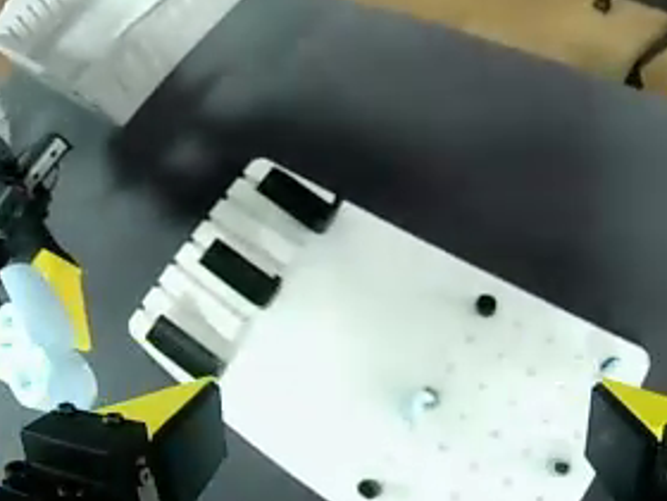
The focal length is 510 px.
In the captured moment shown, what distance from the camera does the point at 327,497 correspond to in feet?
0.84

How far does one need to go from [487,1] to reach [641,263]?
1422 mm

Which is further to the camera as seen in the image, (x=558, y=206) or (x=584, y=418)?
(x=558, y=206)

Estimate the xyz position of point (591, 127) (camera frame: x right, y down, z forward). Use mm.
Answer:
(178, -85, 311)

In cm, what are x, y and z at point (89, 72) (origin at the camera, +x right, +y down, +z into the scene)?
(-21.4, -14.4, 37.7)

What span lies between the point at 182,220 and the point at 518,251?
9.46 inches

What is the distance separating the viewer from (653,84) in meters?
1.12

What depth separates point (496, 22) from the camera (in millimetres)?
1353

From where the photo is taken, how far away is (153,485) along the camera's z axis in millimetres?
76

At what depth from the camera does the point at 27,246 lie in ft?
0.68

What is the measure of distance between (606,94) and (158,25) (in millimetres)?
389

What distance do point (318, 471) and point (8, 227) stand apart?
205 mm

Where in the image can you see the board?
[329, 347]

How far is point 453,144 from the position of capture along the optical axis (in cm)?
33.4

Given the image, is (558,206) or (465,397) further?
(558,206)

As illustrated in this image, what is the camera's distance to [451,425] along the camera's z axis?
254 millimetres

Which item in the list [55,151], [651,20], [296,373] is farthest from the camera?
[651,20]

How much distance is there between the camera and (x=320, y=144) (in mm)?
366
